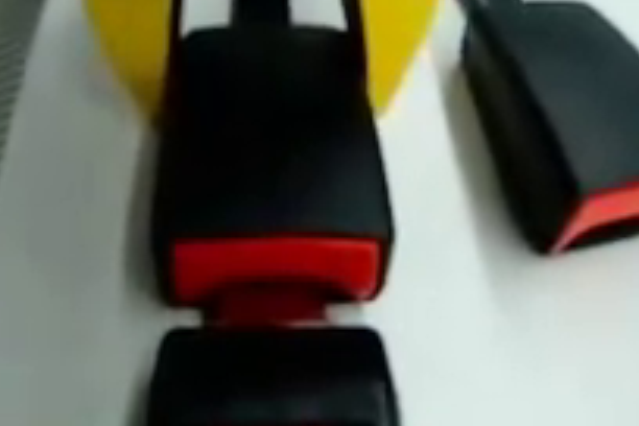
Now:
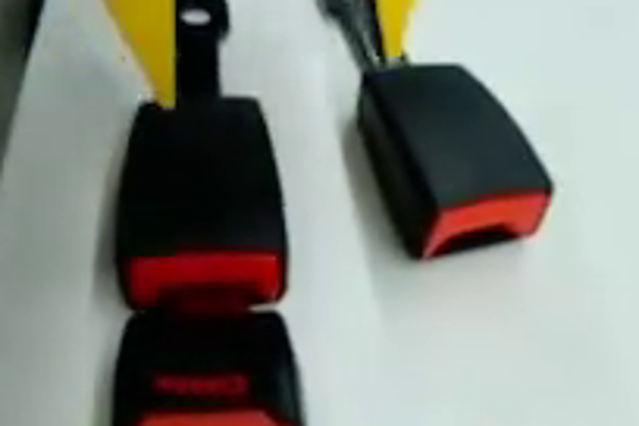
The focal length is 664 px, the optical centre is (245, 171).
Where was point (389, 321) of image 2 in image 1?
[509, 328]
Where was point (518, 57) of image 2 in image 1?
[634, 14]
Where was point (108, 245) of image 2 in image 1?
[141, 236]
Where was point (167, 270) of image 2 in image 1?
[225, 258]
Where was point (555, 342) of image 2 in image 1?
out of view
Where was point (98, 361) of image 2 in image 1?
[130, 378]
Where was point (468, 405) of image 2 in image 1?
out of view
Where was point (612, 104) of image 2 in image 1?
out of view
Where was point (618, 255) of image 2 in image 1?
out of view
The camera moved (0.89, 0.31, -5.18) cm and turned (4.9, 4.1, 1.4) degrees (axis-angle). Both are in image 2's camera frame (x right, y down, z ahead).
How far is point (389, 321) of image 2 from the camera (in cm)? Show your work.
Match in image 1: (509, 328)
Lens distortion: too large to triangulate
Depth by eye ≈ 20.2 cm
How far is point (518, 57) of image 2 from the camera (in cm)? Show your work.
Match in image 1: (634, 14)
Lens distortion: too large to triangulate
Depth by eye ≈ 28.4 cm
